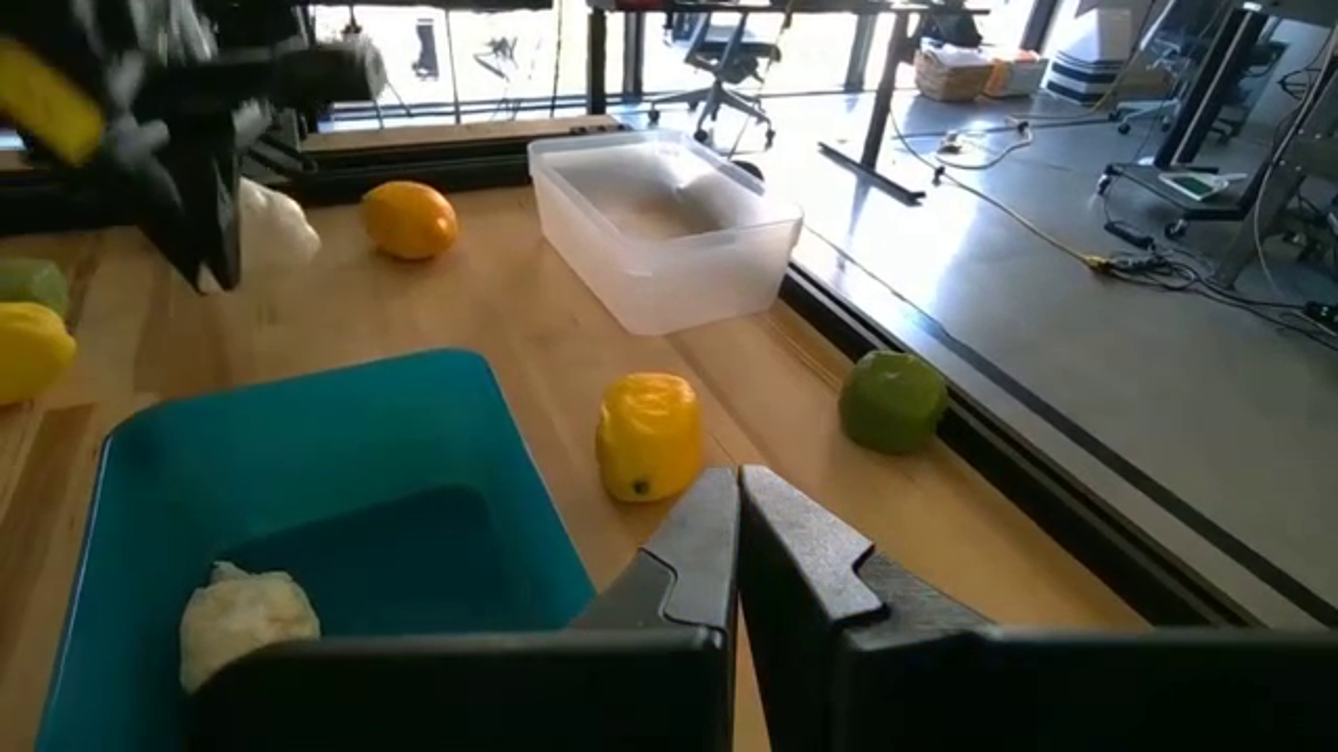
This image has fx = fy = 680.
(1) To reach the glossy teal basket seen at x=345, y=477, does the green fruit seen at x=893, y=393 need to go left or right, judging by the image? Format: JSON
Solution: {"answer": "left"}
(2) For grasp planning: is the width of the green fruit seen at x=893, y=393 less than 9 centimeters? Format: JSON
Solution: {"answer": true}
